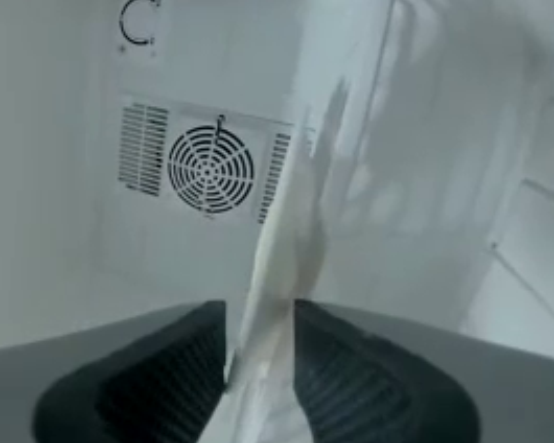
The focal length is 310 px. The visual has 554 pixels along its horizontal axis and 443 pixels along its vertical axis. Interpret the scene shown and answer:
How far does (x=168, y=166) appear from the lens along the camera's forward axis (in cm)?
27.5

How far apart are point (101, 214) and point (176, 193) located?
0.096 m

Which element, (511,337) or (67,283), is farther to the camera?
(67,283)

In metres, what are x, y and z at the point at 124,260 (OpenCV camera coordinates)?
(-0.165, 0.047, 0.327)

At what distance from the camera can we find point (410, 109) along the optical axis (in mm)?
233

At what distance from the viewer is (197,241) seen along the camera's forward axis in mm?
303

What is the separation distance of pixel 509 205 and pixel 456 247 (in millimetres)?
59

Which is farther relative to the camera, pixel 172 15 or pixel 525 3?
pixel 172 15

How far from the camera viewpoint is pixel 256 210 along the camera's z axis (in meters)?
0.282

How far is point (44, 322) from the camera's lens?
268mm

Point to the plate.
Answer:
(312, 143)

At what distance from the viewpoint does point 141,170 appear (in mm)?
282

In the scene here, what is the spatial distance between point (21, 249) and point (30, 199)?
44mm

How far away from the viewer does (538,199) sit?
8.16 inches

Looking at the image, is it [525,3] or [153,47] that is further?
[153,47]

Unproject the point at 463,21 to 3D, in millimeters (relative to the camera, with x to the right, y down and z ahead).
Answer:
(146, -145, 191)

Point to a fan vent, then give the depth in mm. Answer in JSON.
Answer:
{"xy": [210, 168], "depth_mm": 270}

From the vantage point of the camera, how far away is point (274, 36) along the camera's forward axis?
21.9 cm

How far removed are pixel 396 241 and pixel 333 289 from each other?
7.6cm
